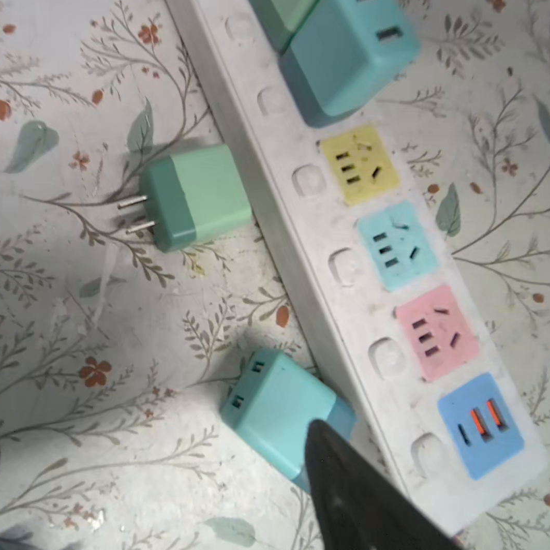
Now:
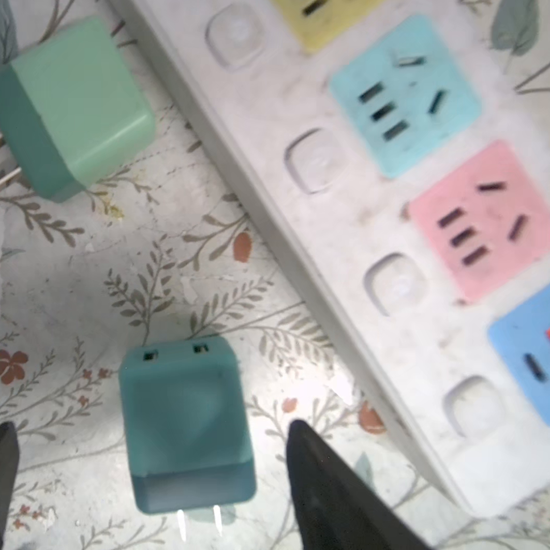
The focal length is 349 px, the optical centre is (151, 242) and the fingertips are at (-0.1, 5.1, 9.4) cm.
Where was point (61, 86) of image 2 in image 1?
[200, 178]
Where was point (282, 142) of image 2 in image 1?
[328, 250]
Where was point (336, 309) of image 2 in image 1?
[349, 366]
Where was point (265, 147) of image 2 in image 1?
[318, 250]
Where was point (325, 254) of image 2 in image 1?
[347, 327]
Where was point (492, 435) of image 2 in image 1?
[440, 478]
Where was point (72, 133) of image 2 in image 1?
[202, 209]
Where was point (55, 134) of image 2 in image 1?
[191, 207]
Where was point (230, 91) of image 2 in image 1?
[302, 212]
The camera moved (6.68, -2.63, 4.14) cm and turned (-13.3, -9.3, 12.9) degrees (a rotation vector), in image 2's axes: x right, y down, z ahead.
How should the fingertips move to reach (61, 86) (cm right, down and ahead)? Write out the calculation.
In image 1: (200, 178)
Lens distortion: small
With the camera's turn undone = (200, 178) rotated by (13.3, 9.3, -12.9) degrees = (238, 68)
Disparity in x = 238 - 61 = 177 px
Pixels from centre = 238 - 151 = 87 px
Depth = (focal length * move right - pixels from centre * move ahead) / disparity = (349 * 6.68 - 87 * 4.14) / 177 = (2331.32 - 360.18) / 177 = 1971.14 / 177 = 11.1 cm
Right of the camera ~ -2.8 cm
Down from the camera ~ -4.6 cm
Offset = (right, down, depth) - fingertips = (-2.8, -4.6, 11.1) - (-0.1, 5.1, 9.4) = (-2.7, -9.7, 1.7) cm
Between the fingers? no
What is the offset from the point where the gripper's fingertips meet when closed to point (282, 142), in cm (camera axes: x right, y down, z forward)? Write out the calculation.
In image 1: (328, 250)
Lens distortion: small
With the camera's turn undone = (328, 250) rotated by (13.3, 9.3, -12.9) degrees = (402, 112)
Disparity in x = 402 - 282 = 120 px
Pixels from centre = 402 - 151 = 251 px
Depth = (focal length * move right - pixels from centre * move ahead) / disparity = (349 * 6.68 - 251 * 4.14) / 120 = (2331.32 - 1039.14) / 120 = 1292.18 / 120 = 10.8 cm
Right of the camera ~ 4.1 cm
Down from the camera ~ -2.9 cm
Offset = (right, down, depth) - fingertips = (4.1, -2.9, 10.8) - (-0.1, 5.1, 9.4) = (4.2, -8.0, 1.4) cm
Between the fingers? no
